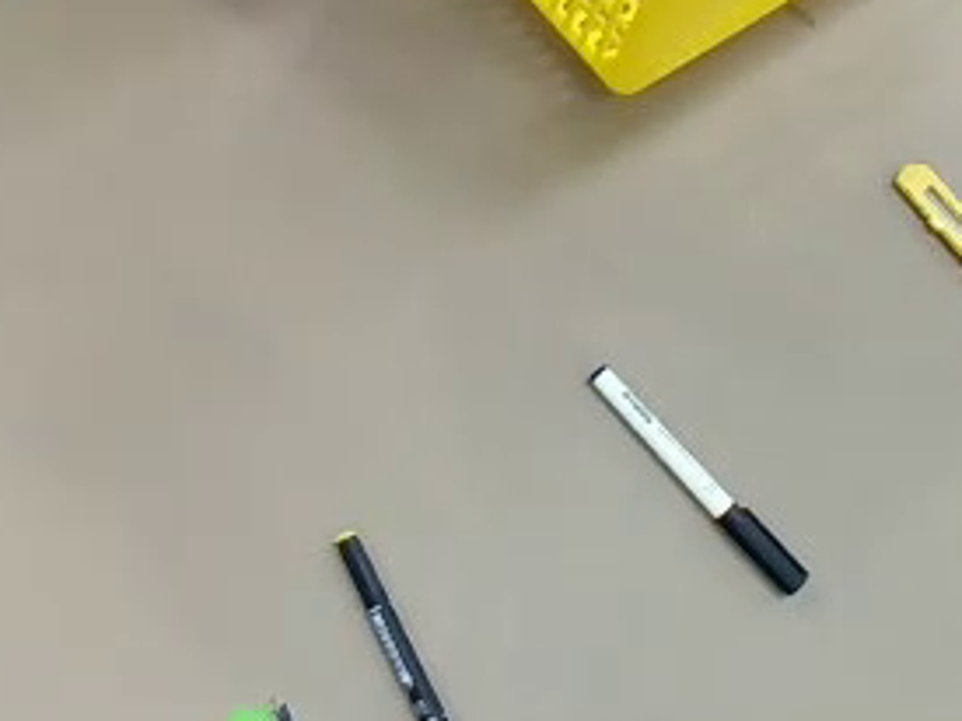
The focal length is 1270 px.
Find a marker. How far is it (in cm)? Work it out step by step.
Position in the image: (739, 519)
Edge pixels: (597, 371), (800, 588)
Apparent span = sqrt((800 - 597)^2 + (588 - 371)^2) = 297 px
Real span: about 13.7 cm
Distance = focal length * real span / apparent span = 1270 * 13.7 / 297 = 58.6 cm
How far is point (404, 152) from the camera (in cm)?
60.1
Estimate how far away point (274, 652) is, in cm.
49.9
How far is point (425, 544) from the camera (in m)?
0.533
